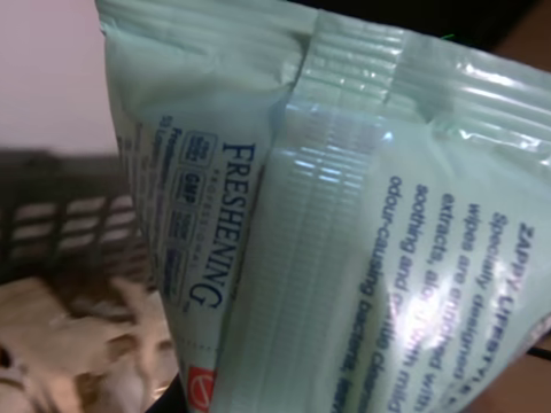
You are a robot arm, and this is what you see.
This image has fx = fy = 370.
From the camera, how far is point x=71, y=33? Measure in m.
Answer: 0.273 meters
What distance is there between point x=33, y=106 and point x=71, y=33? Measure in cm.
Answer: 6.4 centimeters
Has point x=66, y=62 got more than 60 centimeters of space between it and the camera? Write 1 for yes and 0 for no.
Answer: 0
